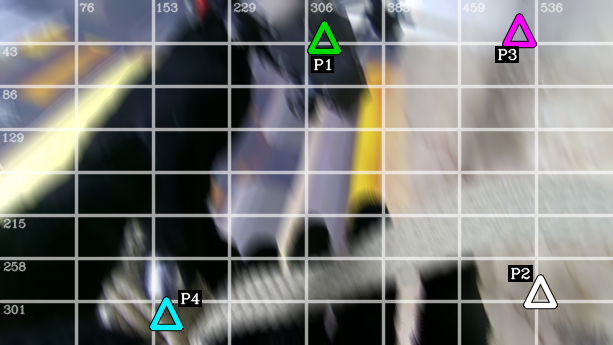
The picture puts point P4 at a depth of 12 cm.
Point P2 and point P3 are 25 cm apart.
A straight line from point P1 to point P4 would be 14 cm long.
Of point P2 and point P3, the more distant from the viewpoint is point P3.
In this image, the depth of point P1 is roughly 14 cm.
